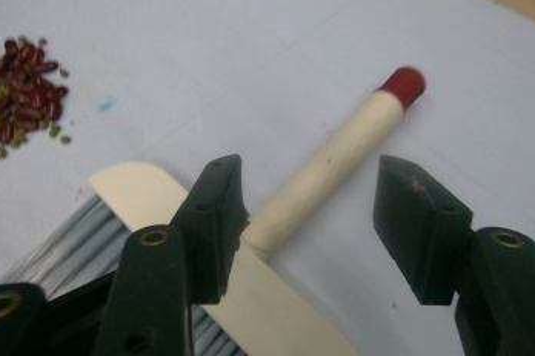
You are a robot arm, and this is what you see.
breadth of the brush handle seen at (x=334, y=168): 2.1 cm
